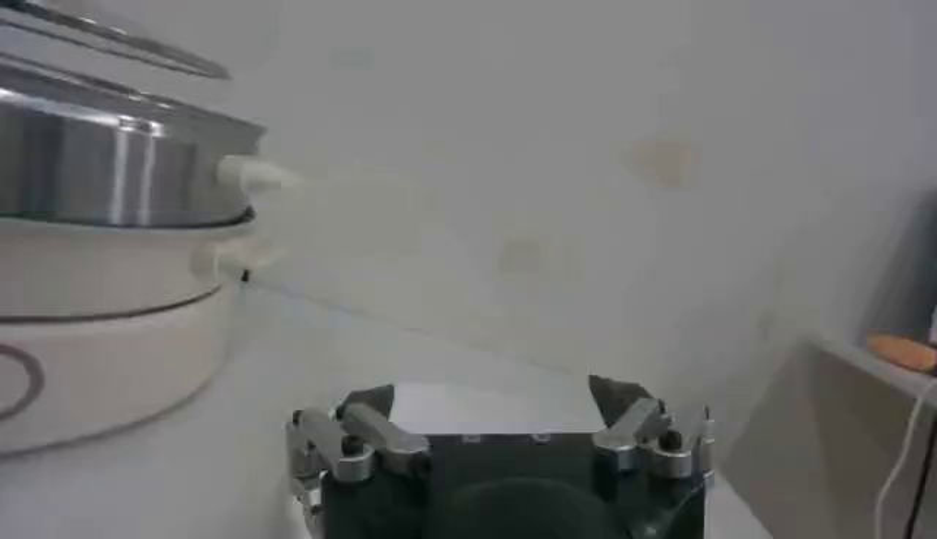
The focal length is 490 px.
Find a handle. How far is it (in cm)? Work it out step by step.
Position in the image: (252, 175)
Endpoints: (217, 175), (297, 175)
Size in the image = 297 - 217 = 80 px
Physical size ≈ 5.8 cm
Depth = focal length × physical size / size in the image = 490 × 5.8 / 80 = 35.5 cm
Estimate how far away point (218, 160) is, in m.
0.32
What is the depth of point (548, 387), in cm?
62.2
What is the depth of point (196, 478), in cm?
32.4
